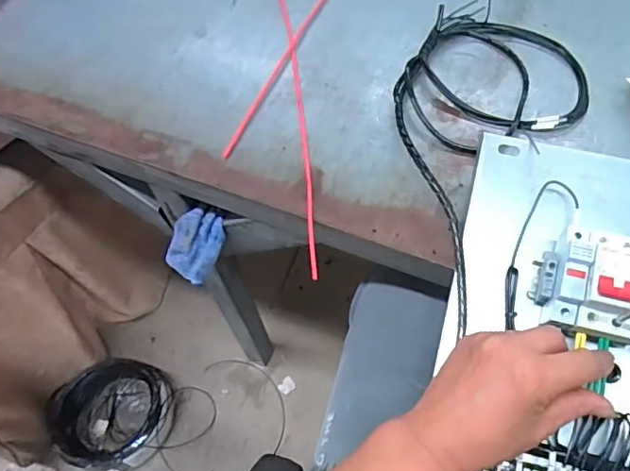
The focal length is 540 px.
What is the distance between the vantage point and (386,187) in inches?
20.29

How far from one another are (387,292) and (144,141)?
295 millimetres

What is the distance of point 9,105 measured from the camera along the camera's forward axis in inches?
23.87

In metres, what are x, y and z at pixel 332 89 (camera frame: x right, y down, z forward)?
(0.021, -0.161, 0.590)

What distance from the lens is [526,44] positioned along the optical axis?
1.995 feet

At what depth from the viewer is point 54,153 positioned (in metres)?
0.635

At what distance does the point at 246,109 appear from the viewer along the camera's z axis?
58.3 centimetres

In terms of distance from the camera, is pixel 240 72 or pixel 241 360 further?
pixel 241 360

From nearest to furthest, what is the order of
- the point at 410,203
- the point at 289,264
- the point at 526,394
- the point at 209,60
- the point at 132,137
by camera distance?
the point at 526,394 → the point at 410,203 → the point at 132,137 → the point at 209,60 → the point at 289,264

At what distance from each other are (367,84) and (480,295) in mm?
278

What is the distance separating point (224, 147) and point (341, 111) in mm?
128

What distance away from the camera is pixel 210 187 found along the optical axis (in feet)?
1.751

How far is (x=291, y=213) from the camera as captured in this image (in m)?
0.514

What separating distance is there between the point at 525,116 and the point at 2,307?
788 millimetres

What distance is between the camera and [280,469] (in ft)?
1.369

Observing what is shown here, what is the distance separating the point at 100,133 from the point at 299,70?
0.218 m

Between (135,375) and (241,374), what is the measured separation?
0.614ft

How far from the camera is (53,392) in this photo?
40.47 inches

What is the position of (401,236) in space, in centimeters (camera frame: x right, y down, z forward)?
(8.1, 0.1, 48.8)

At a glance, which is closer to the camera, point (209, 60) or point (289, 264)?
point (209, 60)

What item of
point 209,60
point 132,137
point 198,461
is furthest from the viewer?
point 198,461

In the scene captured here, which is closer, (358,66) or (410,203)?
(410,203)

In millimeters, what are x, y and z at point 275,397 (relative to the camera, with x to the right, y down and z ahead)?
(-73, 309, 1035)
